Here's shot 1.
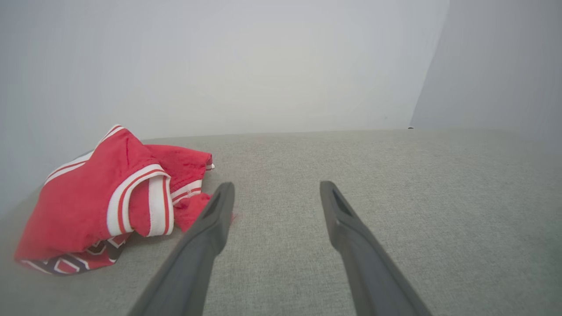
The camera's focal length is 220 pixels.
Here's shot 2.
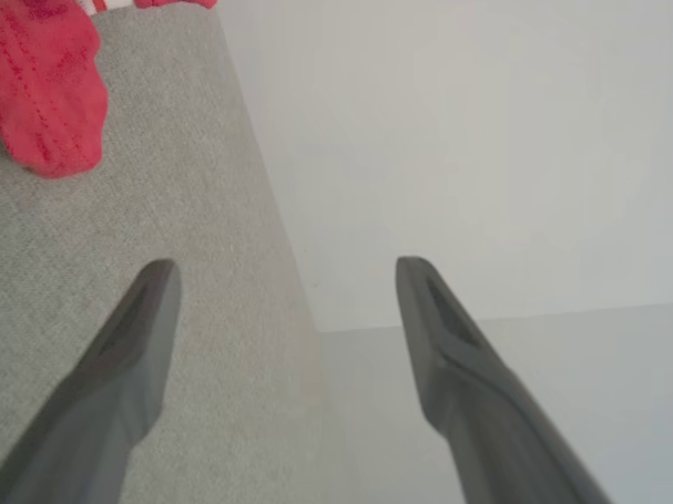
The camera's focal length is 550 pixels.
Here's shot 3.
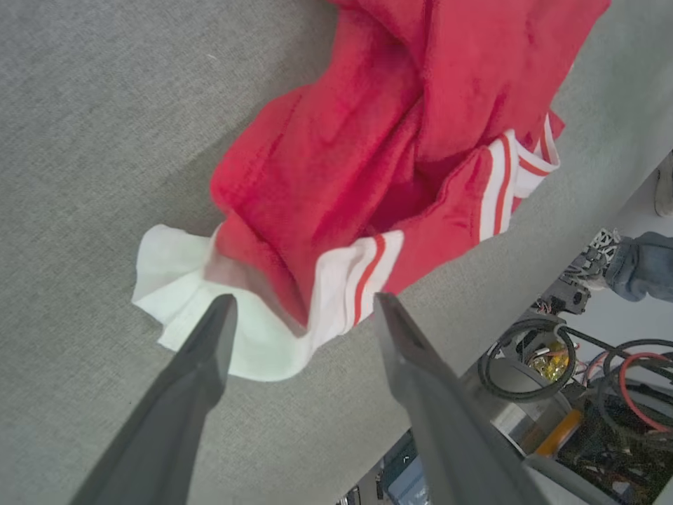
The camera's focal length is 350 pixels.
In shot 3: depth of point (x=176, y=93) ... 156 mm
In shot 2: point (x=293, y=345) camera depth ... 378 mm
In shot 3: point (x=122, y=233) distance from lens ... 158 mm
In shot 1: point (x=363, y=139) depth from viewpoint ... 395 mm
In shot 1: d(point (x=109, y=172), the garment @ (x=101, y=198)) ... 27 mm
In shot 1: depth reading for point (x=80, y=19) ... 460 mm
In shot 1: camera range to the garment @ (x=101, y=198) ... 183 mm
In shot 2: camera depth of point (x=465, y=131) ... 642 mm
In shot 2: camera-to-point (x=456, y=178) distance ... 691 mm
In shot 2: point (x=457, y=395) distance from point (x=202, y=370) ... 193 mm
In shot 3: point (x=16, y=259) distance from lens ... 147 mm
